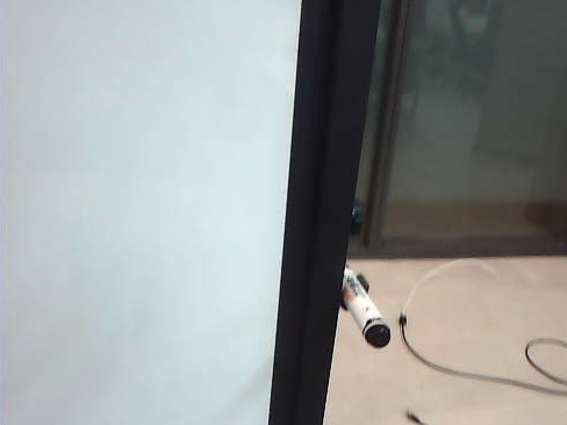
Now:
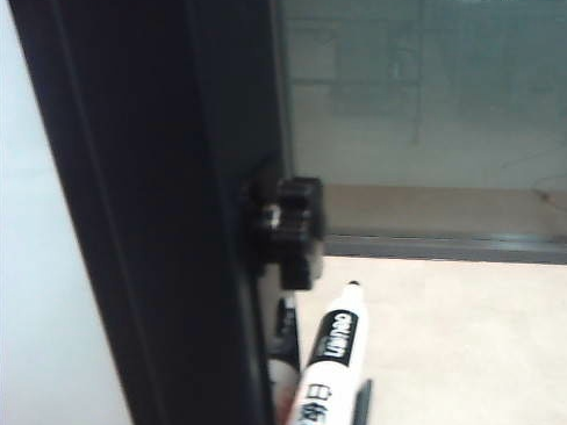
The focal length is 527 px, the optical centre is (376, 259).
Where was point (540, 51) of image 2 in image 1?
hidden
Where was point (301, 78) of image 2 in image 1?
hidden
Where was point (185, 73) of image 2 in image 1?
[355, 167]
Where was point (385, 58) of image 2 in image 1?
hidden
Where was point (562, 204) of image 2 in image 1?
hidden
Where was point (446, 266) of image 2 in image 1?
hidden
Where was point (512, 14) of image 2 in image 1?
hidden
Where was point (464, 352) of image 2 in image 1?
hidden
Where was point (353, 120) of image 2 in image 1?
hidden
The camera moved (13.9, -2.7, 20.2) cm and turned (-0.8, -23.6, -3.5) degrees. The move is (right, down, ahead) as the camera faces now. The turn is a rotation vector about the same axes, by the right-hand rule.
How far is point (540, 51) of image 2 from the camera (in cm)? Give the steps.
Match in image 1: hidden, so can't triangulate
Depth by eye ~ 157.2 cm
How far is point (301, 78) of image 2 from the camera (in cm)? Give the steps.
Match in image 1: hidden, so can't triangulate
Depth by eye ~ 164.4 cm
